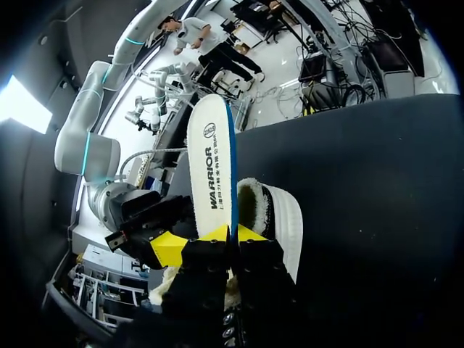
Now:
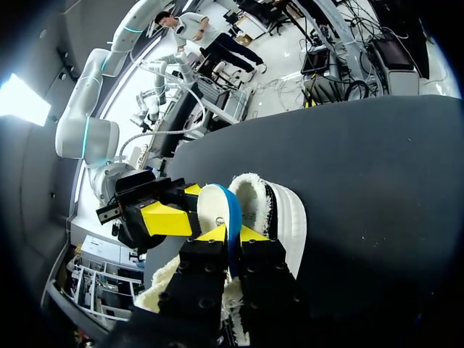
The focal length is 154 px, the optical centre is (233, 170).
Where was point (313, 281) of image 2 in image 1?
[316, 278]
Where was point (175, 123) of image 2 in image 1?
[176, 133]
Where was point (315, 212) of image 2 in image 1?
[312, 211]
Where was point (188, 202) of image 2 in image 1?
moved
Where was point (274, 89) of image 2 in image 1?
[273, 97]
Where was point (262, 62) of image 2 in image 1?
[260, 71]
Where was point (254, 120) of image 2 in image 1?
[254, 129]
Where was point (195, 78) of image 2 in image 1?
[195, 88]
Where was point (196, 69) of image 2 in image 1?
[195, 80]
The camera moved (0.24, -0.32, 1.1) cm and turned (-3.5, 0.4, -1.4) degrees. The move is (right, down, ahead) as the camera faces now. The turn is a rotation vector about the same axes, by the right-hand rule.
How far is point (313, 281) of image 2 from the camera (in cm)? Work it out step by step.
In image 1: (316, 278)
Lens distortion: too large to triangulate
Depth ≈ 9.1 cm
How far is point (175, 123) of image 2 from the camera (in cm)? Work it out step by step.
In image 1: (176, 133)
Lens distortion: too large to triangulate
Depth ≈ 107.6 cm
